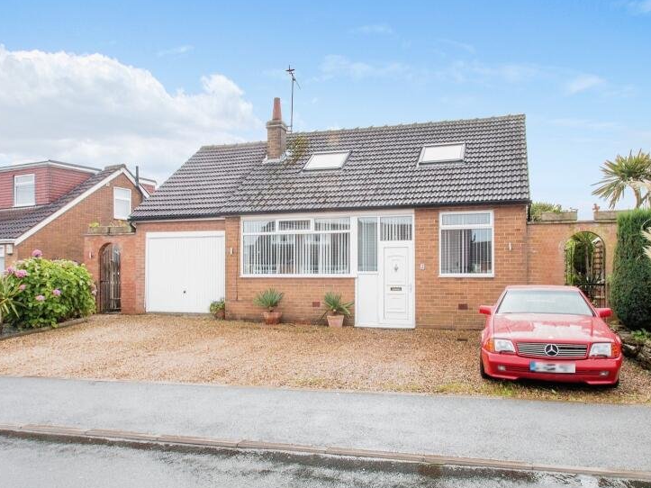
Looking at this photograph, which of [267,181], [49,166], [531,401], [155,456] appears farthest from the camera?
[49,166]

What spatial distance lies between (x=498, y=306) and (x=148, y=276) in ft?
37.2

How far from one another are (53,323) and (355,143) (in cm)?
974

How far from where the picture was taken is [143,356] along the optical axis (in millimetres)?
11112

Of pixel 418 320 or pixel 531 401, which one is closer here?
pixel 531 401

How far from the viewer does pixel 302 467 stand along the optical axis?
17.4ft

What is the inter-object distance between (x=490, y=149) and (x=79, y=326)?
1170cm

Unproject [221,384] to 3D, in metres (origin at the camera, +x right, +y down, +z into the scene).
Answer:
(-1.54, 2.07, 8.69)

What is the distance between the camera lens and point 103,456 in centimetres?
568

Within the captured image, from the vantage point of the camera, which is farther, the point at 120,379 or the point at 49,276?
the point at 49,276

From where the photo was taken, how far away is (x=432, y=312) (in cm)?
1421

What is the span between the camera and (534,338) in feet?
25.7

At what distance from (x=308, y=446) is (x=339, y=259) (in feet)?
30.9

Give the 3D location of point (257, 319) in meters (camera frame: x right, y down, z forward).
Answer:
(-1.82, 1.99, 15.61)

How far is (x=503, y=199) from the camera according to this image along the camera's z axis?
13.6 m

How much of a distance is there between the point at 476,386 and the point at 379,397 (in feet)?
4.86

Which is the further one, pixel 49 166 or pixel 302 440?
pixel 49 166

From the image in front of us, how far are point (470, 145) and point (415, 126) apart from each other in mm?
2249

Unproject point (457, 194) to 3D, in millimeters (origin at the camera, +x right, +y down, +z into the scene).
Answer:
(3197, -1212, 14243)

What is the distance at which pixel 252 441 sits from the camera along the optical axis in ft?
19.6

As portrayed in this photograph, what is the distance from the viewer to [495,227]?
1391 centimetres

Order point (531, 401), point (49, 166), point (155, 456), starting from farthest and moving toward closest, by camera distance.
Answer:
point (49, 166) → point (531, 401) → point (155, 456)

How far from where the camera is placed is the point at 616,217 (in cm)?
1302
